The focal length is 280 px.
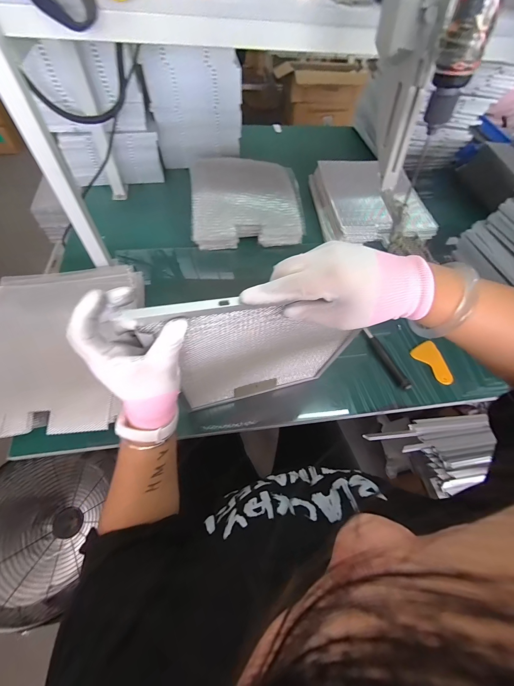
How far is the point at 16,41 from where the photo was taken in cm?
38.7

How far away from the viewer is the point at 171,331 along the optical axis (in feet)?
0.857

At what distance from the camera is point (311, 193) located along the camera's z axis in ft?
3.049

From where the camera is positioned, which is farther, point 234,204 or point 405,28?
point 234,204

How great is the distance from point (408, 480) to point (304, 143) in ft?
4.391

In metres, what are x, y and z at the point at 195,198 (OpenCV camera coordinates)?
(-0.160, -0.377, 0.742)

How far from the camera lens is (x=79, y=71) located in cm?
62.7

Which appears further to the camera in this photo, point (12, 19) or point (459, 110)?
point (459, 110)

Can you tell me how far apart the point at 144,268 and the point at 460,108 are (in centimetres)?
115.8

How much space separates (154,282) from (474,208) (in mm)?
1124

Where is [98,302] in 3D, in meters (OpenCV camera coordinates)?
(-0.132, -0.034, 0.236)

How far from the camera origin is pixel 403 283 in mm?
248

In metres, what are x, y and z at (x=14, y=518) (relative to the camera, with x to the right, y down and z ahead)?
(-0.646, 0.468, 0.756)

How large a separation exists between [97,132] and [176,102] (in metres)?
0.241

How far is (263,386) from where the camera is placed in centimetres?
55.7

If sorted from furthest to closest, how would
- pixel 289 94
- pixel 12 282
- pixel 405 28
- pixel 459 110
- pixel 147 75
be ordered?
pixel 289 94 > pixel 459 110 > pixel 147 75 > pixel 12 282 > pixel 405 28

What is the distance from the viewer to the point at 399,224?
1.239 ft

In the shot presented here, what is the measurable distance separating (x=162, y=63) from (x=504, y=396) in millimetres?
1015

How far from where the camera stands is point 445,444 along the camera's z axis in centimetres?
69.2

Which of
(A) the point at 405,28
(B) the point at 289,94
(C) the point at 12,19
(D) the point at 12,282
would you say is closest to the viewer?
(A) the point at 405,28

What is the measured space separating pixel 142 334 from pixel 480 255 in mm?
749

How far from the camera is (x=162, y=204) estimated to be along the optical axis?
96.0 cm

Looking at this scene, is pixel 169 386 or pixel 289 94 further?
pixel 289 94
